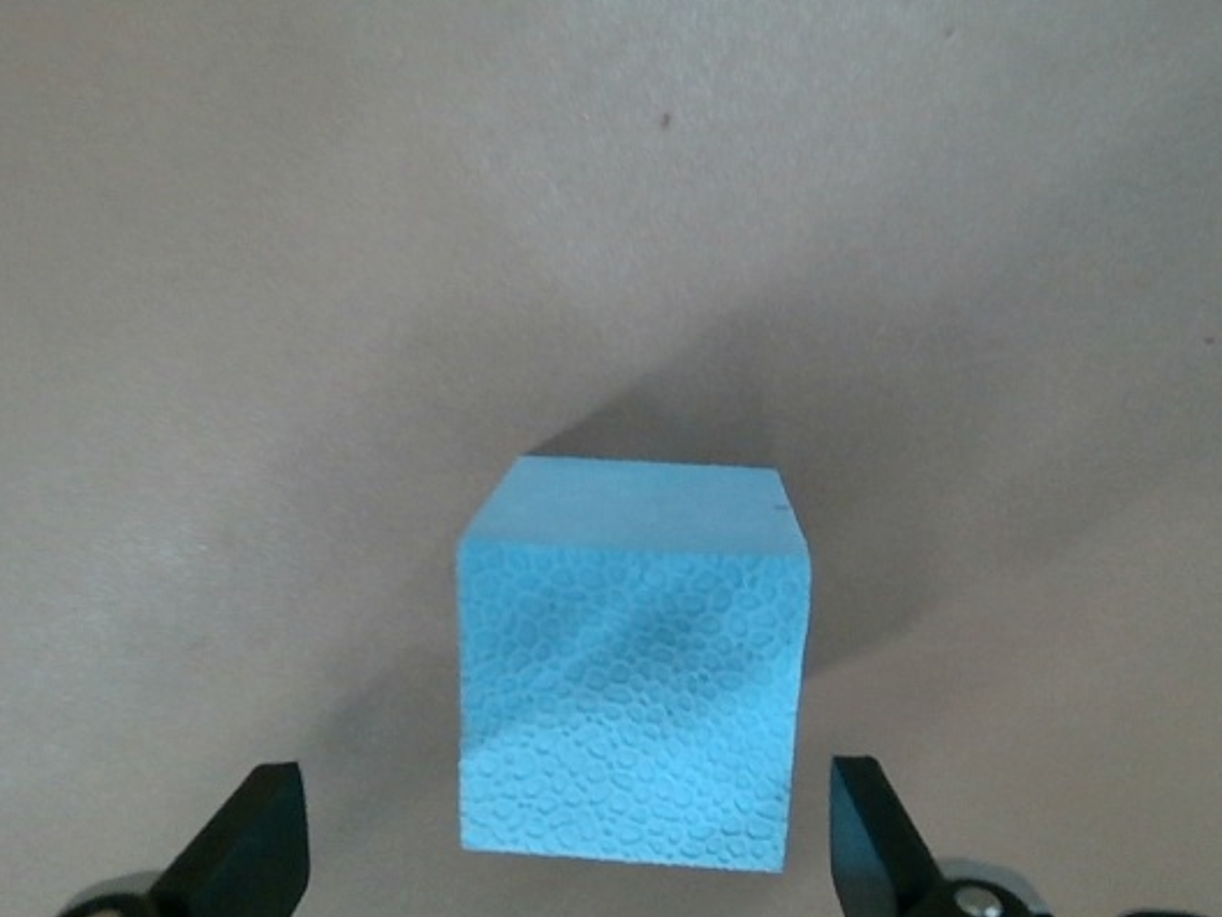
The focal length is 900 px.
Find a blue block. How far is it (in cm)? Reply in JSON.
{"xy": [630, 591], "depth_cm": 14.2}
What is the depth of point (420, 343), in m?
0.200
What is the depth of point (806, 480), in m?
0.202
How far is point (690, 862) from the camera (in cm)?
15.1
